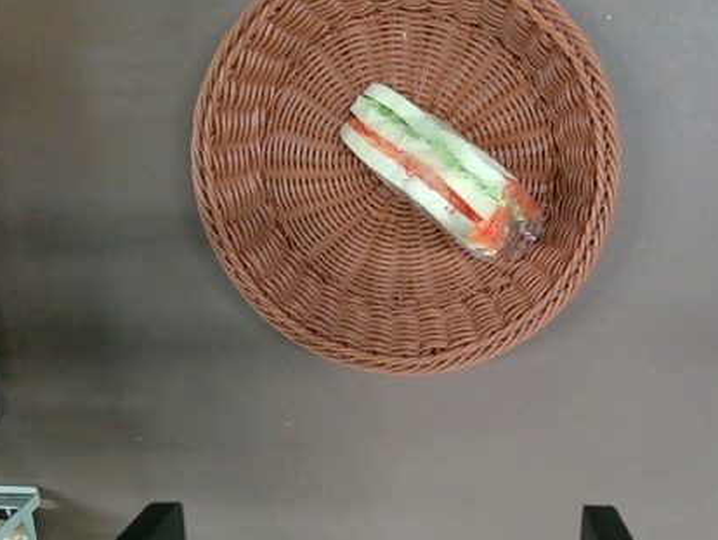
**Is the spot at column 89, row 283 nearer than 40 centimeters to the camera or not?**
no

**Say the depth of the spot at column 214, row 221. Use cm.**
Roughly 49.3 centimeters from the viewpoint.

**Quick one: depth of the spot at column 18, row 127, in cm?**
Its depth is about 55.7 centimeters.

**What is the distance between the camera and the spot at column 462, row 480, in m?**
0.573 meters or so.

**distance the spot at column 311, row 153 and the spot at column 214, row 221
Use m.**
~0.086 meters

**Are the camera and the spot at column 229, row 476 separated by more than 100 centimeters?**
no

